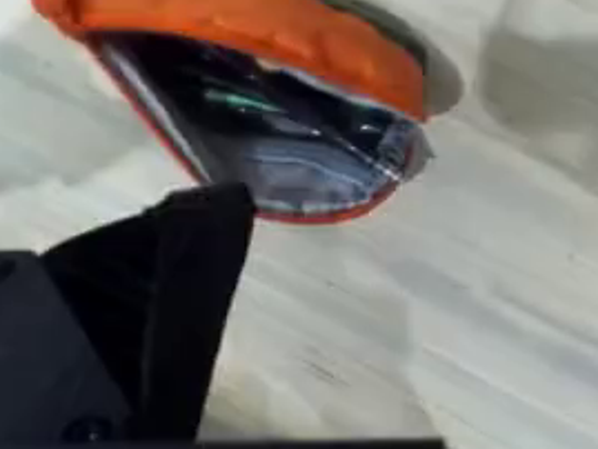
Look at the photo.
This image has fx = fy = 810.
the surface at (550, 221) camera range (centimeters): 46.5
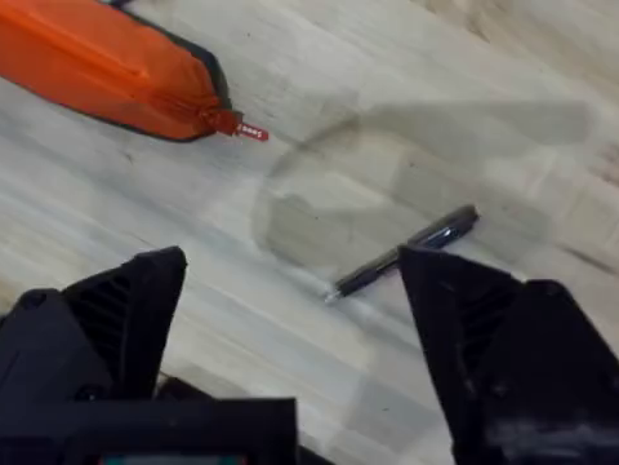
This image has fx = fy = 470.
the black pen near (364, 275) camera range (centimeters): 39.9
